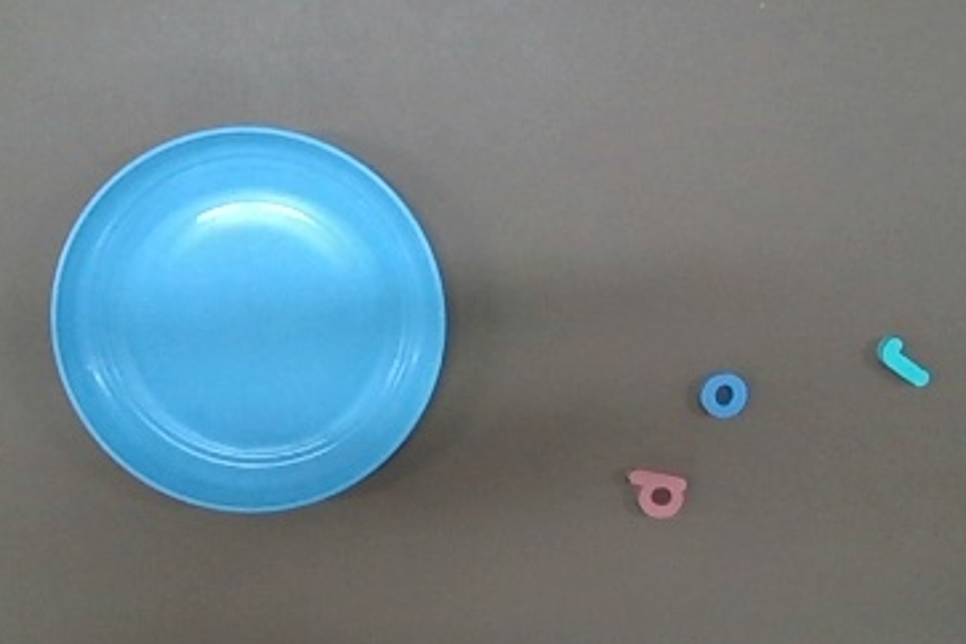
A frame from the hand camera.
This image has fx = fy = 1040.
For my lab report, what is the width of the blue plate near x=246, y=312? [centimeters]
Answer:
About 19.6cm
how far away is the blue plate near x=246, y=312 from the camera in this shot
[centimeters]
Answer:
About 53.7cm
